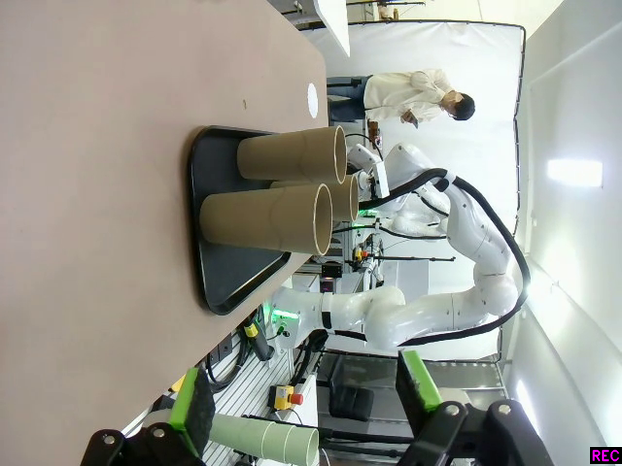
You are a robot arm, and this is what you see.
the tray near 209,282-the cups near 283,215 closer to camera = cups
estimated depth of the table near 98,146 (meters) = 0.27
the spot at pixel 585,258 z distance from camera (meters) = 2.20
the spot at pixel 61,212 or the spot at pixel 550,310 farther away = spot at pixel 550,310
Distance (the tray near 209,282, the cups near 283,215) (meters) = 0.16
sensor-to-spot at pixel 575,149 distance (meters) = 2.33
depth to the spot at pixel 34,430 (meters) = 0.19
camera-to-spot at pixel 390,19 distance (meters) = 2.76
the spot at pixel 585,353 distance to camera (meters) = 2.03
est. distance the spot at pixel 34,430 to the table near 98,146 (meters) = 0.25
